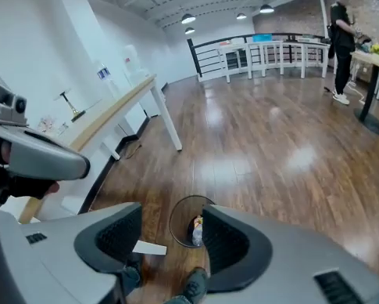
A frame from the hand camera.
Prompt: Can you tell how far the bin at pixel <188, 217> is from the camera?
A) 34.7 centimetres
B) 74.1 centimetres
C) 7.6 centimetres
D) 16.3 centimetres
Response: B) 74.1 centimetres

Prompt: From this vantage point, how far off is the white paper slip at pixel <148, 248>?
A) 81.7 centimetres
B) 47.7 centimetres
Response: B) 47.7 centimetres

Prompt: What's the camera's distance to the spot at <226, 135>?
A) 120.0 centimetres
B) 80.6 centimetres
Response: A) 120.0 centimetres

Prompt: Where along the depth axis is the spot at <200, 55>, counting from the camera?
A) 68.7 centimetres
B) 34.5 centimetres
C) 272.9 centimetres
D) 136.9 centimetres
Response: C) 272.9 centimetres

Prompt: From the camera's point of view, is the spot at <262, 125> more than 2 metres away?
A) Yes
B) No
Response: B) No

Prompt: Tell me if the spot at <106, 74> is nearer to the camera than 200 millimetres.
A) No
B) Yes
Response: A) No

